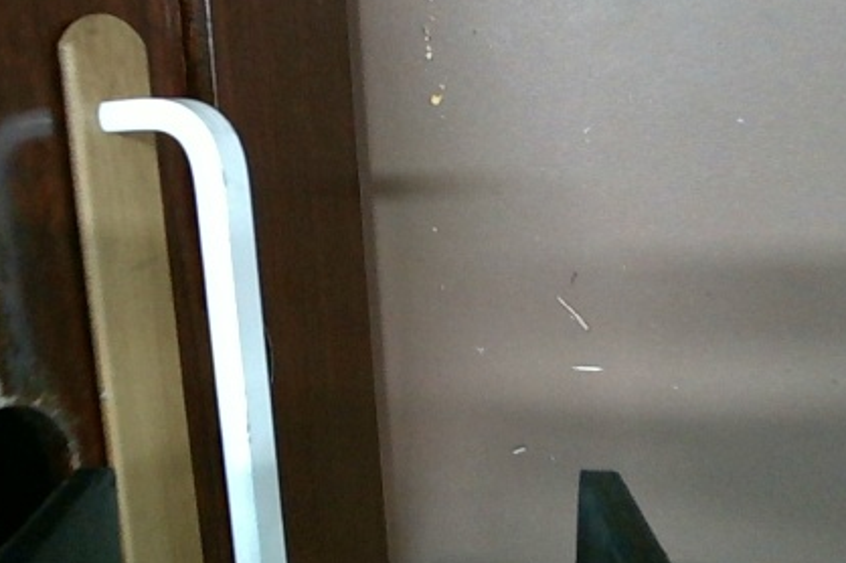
**Question:** Where is the white U-shaped bar handle left-right relative to the gripper fingers, and how far? No need to be exact. Say it as you would aloud.
**Answer:** Left by twenty-nine millimetres

**Question:** What's the depth of the white U-shaped bar handle in this frame? No need to be exact. Say it as you would aloud.
**Answer:** One hundred seventy-five millimetres

**Question:** What's the end-effector-frame vertical offset between the gripper's line and the white U-shaped bar handle? No need to be exact. Say it as you would aloud.
**Answer:** Up by fifty-eight millimetres

